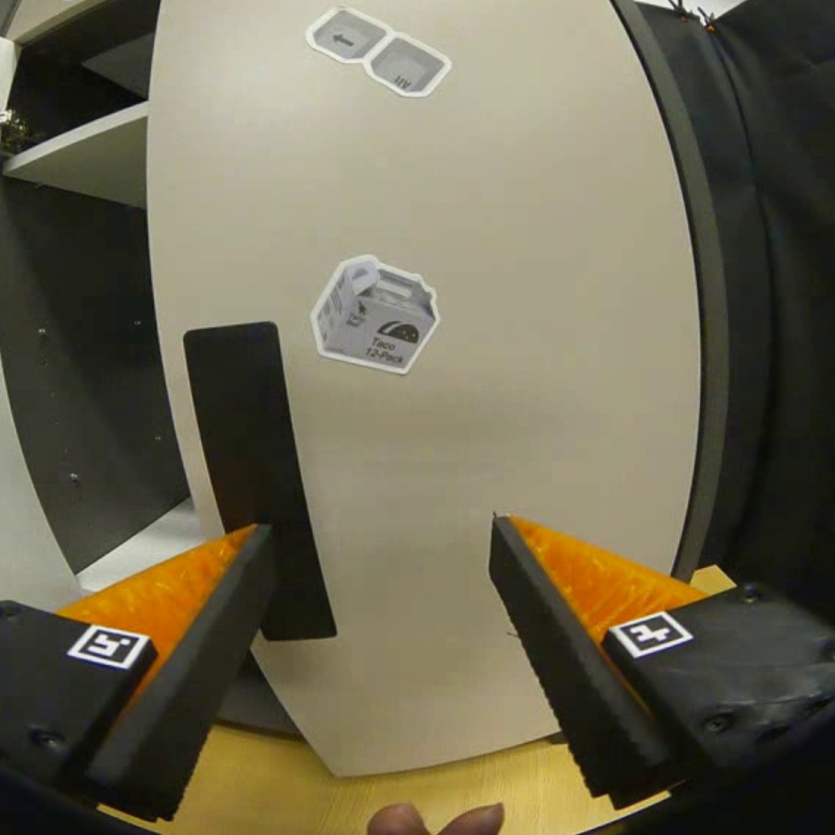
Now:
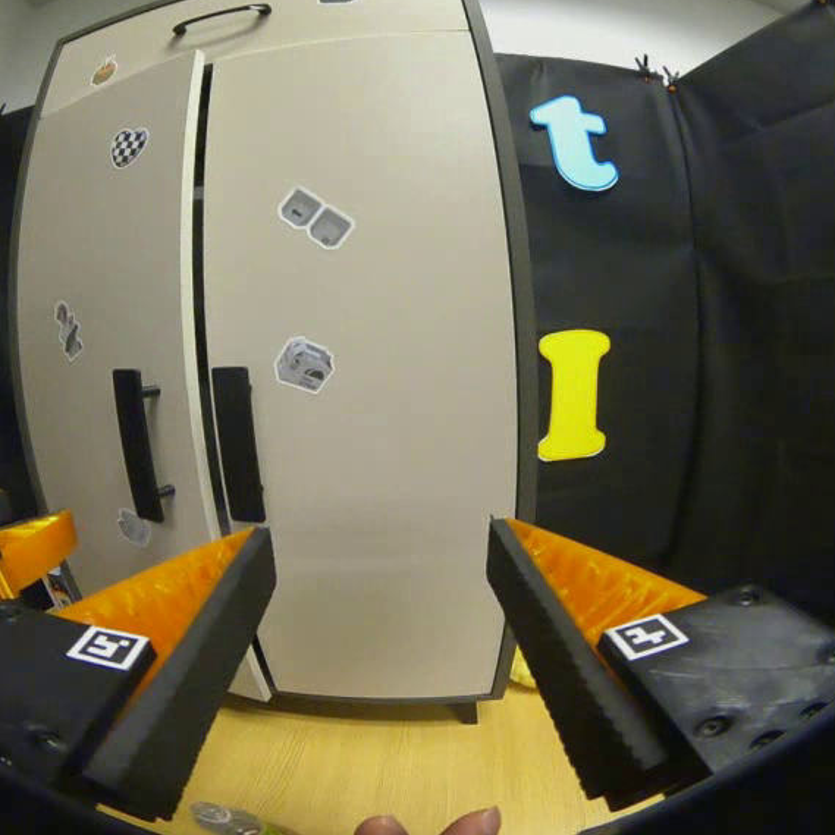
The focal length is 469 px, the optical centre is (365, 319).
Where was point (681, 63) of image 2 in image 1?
[714, 6]
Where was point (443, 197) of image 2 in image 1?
[564, 61]
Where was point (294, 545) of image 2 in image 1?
[375, 590]
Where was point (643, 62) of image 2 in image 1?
[677, 2]
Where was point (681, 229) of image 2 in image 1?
[742, 170]
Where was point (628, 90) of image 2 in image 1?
[666, 26]
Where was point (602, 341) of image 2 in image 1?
hidden
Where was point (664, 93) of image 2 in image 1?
[703, 33]
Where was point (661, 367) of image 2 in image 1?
[735, 322]
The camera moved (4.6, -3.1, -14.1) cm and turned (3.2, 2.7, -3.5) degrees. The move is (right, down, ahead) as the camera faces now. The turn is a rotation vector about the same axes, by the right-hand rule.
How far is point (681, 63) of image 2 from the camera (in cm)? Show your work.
Match in image 1: (714, 6)
Lens distortion: too large to triangulate
Estimated depth ≈ 111.5 cm
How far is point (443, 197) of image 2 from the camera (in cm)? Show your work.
Match in image 1: (564, 61)
Lens distortion: too large to triangulate
Estimated depth ≈ 35.9 cm
